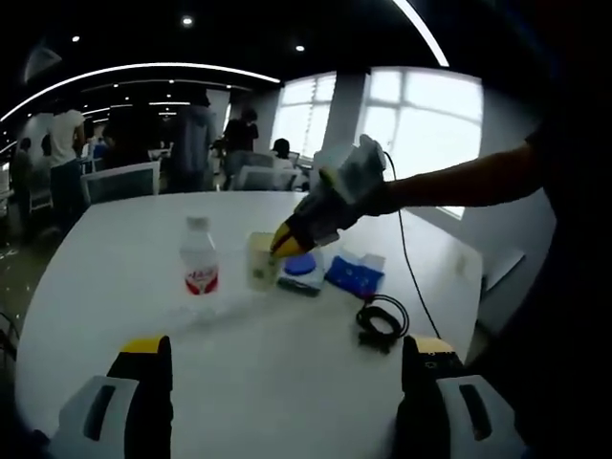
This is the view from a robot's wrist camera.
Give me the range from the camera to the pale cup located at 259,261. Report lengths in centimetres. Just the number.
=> 30.0
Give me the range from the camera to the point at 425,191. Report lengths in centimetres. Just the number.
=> 23.9
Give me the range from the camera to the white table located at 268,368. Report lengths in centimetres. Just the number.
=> 25.3
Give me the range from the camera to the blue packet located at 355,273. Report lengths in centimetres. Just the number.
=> 46.1
